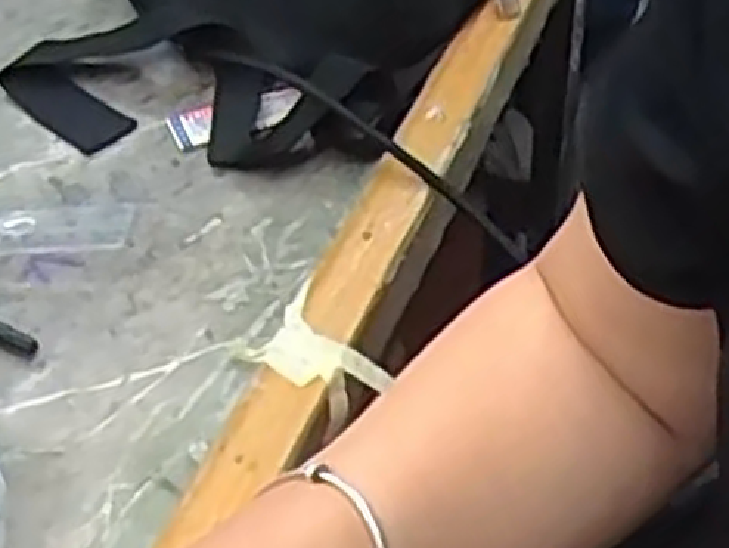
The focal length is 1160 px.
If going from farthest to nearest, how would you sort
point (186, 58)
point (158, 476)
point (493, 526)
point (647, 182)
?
point (186, 58), point (158, 476), point (493, 526), point (647, 182)

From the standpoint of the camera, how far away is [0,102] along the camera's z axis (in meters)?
0.59

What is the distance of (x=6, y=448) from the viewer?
1.461 ft

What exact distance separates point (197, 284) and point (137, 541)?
0.12 metres

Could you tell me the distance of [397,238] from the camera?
48.7cm

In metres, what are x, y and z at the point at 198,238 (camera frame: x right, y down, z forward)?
(-0.075, -0.016, 0.522)

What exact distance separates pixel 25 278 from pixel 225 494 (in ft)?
0.53

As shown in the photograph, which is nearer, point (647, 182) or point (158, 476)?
point (647, 182)

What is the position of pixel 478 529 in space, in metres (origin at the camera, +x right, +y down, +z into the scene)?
(0.036, 0.080, 0.368)

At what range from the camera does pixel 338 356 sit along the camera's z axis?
0.44 meters

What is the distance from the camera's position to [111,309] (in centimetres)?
49.5

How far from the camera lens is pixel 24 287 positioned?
504 millimetres

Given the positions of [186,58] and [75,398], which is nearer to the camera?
[75,398]

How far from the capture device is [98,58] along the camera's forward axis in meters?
0.61

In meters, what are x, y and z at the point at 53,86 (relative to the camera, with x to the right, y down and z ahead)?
(-0.162, -0.098, 0.601)

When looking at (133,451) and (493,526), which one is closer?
(493,526)

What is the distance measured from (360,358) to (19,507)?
0.14 metres

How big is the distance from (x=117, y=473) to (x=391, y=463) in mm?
121

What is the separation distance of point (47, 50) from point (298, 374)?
28.1 centimetres

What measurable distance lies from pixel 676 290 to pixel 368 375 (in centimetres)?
14.9

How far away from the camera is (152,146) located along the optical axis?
0.57m

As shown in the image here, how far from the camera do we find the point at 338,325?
45.0 cm

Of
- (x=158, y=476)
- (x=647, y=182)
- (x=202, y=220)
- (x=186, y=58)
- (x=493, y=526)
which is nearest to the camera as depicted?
(x=647, y=182)
